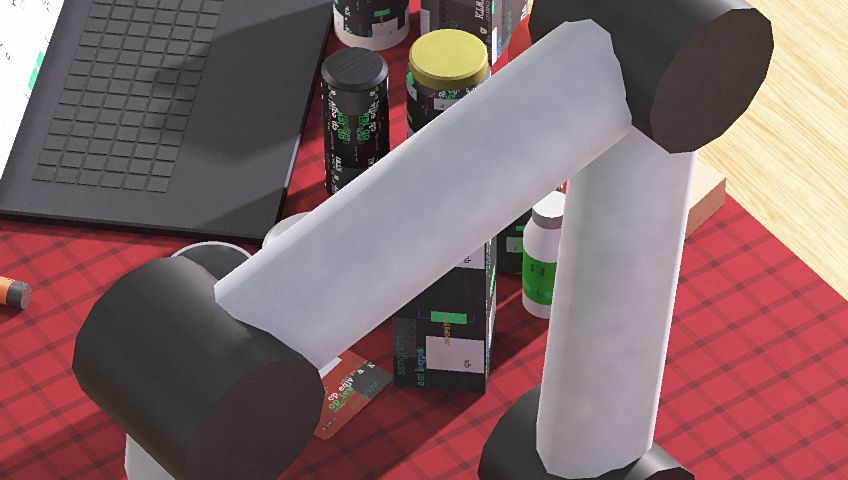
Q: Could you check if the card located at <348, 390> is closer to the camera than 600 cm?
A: Yes.
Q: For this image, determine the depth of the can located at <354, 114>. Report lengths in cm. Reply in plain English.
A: Measured from the camera, the can located at <354, 114> is 269 cm away.
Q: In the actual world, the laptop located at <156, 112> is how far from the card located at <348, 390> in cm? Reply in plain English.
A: Measured point to point, the laptop located at <156, 112> and the card located at <348, 390> are 35 cm apart.
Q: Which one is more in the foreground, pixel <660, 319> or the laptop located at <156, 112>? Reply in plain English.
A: Comparing pixel <660, 319> with the laptop located at <156, 112>, the nearer to the camera is pixel <660, 319>.
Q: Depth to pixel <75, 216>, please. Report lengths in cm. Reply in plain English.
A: From the lens, pixel <75, 216> is about 275 cm away.
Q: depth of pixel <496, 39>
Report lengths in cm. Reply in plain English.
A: In camera coordinates, pixel <496, 39> has a depth of 288 cm.
